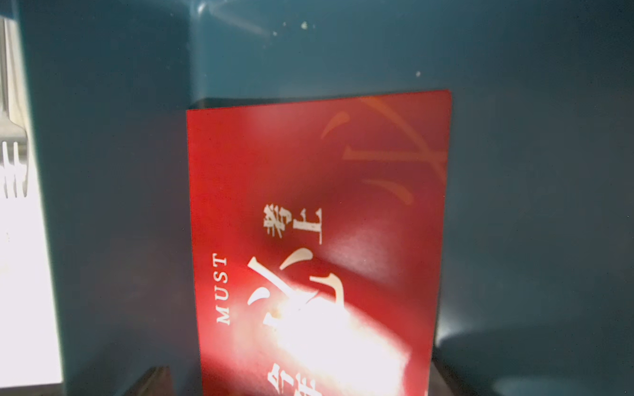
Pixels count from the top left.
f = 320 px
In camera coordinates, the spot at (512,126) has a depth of 74 mm.
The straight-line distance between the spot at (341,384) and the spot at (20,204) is 328 mm.
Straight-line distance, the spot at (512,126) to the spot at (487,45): 18 mm.
